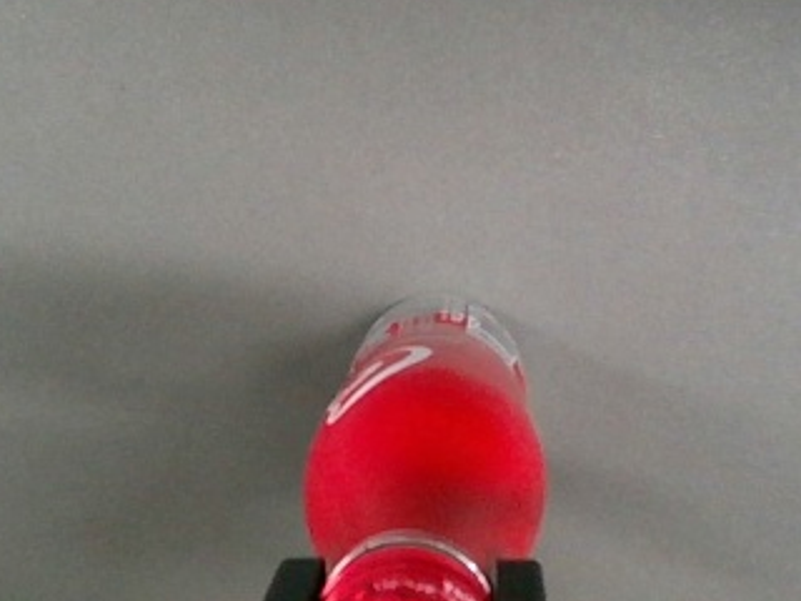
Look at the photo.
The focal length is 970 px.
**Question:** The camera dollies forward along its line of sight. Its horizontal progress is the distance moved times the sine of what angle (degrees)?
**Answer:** About 9°.

